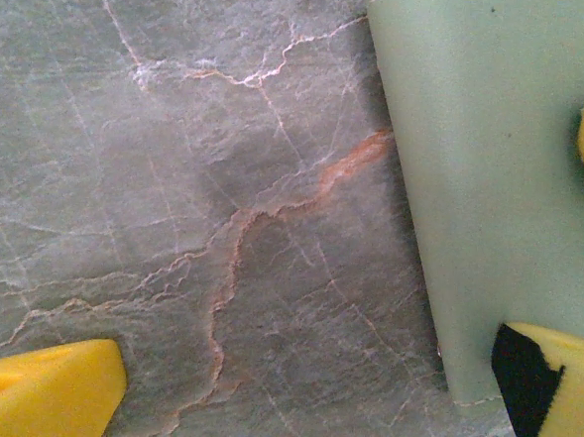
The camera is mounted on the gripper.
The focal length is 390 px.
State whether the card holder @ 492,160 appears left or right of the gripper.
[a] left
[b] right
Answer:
b
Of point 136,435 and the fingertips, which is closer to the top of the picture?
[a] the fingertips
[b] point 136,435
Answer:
a
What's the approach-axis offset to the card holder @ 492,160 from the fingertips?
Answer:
11 mm
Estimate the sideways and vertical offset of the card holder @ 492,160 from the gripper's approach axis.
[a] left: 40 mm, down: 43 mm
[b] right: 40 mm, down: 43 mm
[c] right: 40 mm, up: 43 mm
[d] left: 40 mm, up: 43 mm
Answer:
c
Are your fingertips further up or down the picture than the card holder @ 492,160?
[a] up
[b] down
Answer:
b
